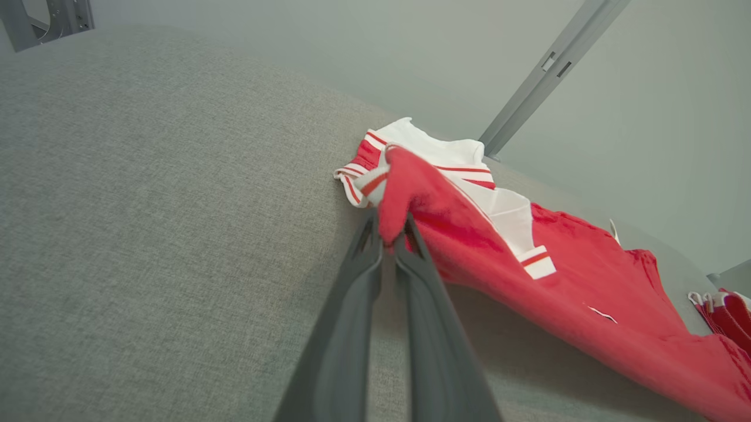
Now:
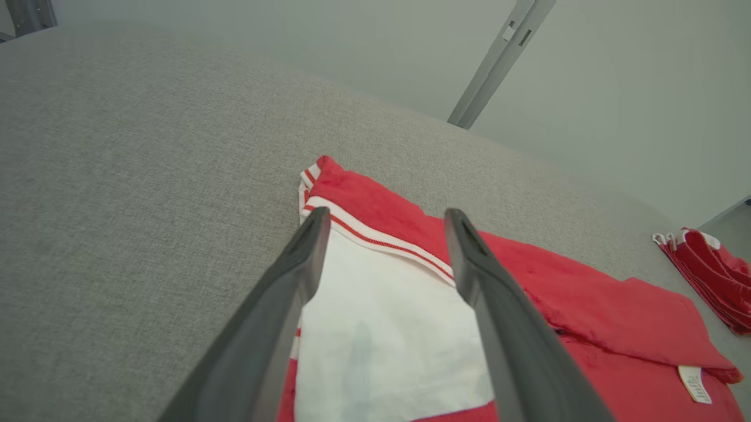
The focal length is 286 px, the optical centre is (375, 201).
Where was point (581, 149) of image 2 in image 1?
[610, 185]
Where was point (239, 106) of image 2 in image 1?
[279, 135]
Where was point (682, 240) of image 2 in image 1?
[720, 303]
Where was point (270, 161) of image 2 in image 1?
[311, 203]
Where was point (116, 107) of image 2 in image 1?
[153, 132]
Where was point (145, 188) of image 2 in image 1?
[181, 233]
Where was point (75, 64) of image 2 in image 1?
[112, 78]
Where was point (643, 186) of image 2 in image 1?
[669, 227]
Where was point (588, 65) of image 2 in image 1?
[627, 102]
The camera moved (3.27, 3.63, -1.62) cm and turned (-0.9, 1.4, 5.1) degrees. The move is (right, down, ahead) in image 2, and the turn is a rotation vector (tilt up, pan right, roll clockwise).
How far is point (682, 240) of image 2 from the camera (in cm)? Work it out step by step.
Same point in image 1: (720, 303)
Lens distortion: too large to triangulate
Estimated depth ~ 38.3 cm
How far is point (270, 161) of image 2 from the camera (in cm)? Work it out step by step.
Same point in image 1: (311, 203)
Lens distortion: small
Corrected for the turn = (311, 203) rotated by (0.9, -1.4, -5.1) degrees = (304, 205)
Disparity in y = 205 - 161 = 44 px
Pixels from centre = 205 - 201 = 4 px
Depth = (focal length * move down - pixels from centre * move ahead) / disparity = (286 * 3.63 - 4 * (-1.62)) / 44 = (1038.18 - (-6.48)) / 44 = 1044.66 / 44 = 23.7 cm
